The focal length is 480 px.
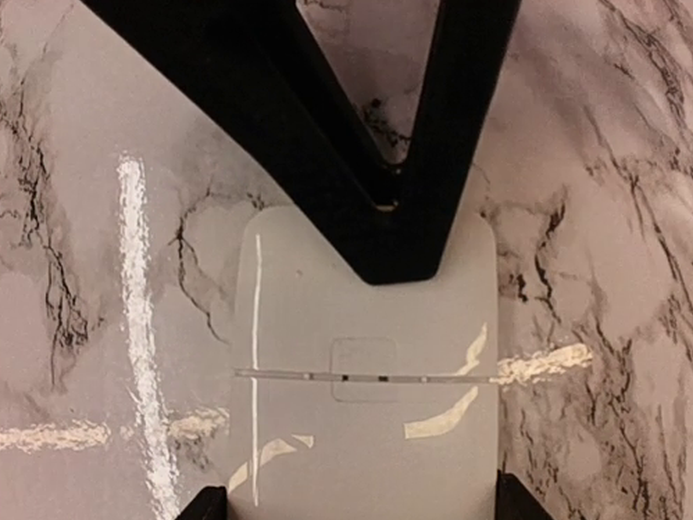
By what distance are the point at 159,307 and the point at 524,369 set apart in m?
0.090

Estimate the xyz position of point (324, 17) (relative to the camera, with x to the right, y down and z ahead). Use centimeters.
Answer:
(-0.7, -7.5, 13.5)

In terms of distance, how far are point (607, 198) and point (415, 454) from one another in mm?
86

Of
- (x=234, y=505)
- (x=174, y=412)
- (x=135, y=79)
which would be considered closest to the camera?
(x=234, y=505)

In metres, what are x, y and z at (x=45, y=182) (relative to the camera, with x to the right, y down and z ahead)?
(-0.089, -0.023, 0.122)

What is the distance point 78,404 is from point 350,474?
0.072 meters

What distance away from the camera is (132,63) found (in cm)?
13.2

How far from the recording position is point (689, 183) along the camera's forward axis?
0.391 ft

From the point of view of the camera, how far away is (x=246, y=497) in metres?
0.084

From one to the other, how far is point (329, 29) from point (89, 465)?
0.139 metres

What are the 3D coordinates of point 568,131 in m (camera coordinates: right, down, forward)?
(0.063, -0.037, 0.123)

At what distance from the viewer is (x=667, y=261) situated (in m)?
0.113

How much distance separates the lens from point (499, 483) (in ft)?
0.290

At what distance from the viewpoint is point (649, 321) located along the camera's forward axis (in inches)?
4.28

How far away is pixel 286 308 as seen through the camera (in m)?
0.095

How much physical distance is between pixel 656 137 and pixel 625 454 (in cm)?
9.3

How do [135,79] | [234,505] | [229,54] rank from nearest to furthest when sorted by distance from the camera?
[229,54] < [234,505] < [135,79]

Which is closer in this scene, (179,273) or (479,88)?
(479,88)

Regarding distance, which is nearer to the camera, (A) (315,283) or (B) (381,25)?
(A) (315,283)

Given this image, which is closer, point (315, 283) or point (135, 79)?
point (315, 283)

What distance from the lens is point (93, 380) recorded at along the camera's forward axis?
0.107 meters

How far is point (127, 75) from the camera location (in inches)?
5.14

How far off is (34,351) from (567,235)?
0.476 feet
